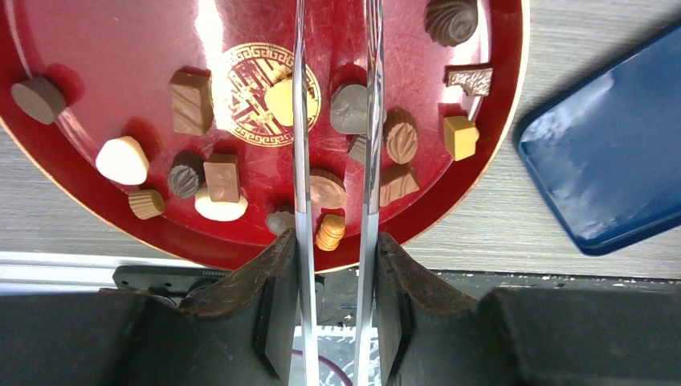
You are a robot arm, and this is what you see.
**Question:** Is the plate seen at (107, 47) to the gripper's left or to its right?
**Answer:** Relative to the end effector, the plate seen at (107, 47) falls on the left.

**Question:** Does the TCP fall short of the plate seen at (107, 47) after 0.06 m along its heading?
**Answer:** yep

